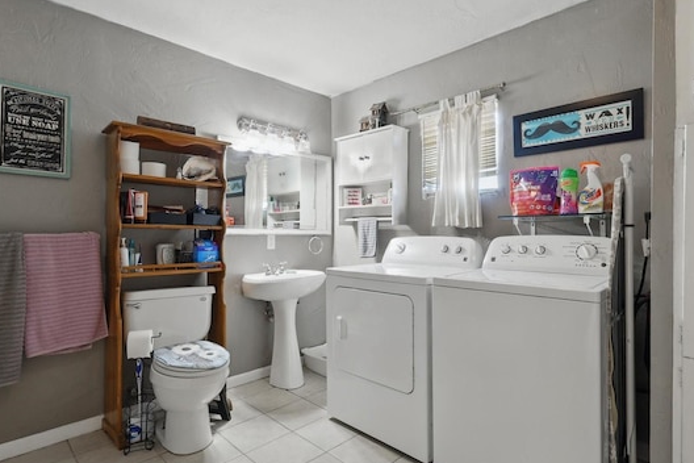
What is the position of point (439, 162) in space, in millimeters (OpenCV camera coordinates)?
(655, -484, 2709)

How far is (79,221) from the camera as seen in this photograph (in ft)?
7.54

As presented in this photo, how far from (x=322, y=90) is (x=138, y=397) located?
2.72 m

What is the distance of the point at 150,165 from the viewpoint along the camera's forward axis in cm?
238

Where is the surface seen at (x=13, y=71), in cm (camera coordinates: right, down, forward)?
(-174, -84, 213)

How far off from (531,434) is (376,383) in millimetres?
818

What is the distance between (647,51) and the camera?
6.29 ft

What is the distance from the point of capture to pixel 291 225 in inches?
130

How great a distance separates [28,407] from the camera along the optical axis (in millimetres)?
2130

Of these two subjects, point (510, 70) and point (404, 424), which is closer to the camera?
point (404, 424)

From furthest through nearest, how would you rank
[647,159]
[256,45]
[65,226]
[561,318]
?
[256,45]
[65,226]
[647,159]
[561,318]

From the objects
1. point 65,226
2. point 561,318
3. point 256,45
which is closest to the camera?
point 561,318

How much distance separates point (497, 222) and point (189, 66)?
2.35 m

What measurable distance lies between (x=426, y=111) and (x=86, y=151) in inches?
87.5

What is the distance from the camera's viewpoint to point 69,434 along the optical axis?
2.24 m

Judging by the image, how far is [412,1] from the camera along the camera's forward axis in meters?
2.18

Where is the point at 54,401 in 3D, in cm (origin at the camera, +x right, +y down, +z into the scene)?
(-162, 94, 221)

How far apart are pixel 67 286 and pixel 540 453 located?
243 centimetres

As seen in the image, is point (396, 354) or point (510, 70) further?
point (510, 70)

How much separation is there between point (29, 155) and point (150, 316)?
106 cm

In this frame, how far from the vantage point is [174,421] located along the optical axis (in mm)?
2103

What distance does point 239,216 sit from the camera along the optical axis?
3.02m

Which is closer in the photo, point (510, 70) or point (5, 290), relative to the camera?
point (5, 290)
